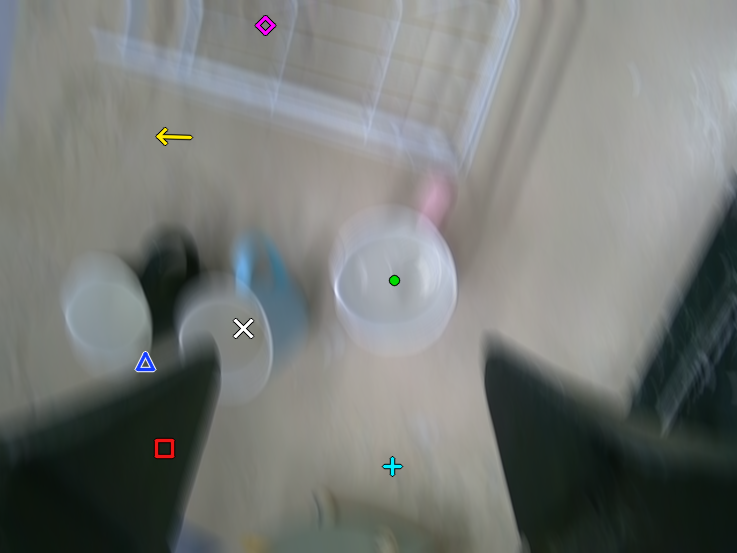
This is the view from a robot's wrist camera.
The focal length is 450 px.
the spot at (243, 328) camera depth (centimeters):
42.3
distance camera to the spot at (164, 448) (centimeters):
10.9
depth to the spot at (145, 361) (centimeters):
49.1
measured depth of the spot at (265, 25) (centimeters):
40.7
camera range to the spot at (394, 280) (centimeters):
40.9
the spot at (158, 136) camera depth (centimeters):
44.9
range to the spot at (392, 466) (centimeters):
43.9
